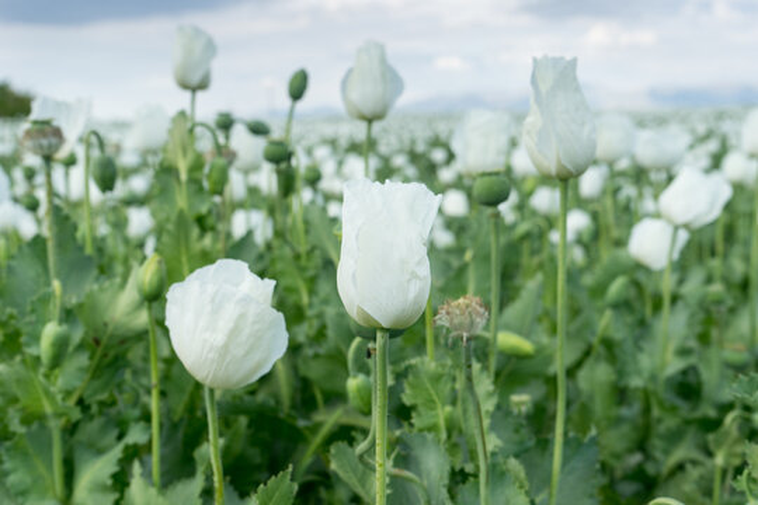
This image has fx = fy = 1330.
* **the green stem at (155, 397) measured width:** 5 mm.
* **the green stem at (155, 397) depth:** 747 mm.
